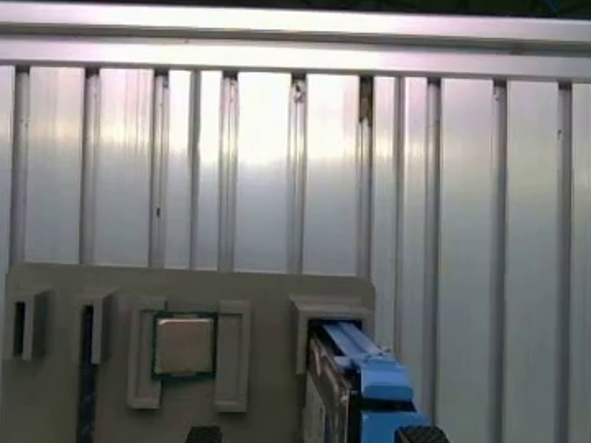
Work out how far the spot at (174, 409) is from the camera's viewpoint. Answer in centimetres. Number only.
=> 36.4
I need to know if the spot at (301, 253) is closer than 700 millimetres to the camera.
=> Yes.
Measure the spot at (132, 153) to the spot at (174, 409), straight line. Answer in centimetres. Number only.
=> 14.7
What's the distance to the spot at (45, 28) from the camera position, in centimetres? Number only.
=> 36.8
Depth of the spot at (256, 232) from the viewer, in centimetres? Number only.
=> 37.9
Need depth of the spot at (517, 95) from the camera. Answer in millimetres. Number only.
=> 391
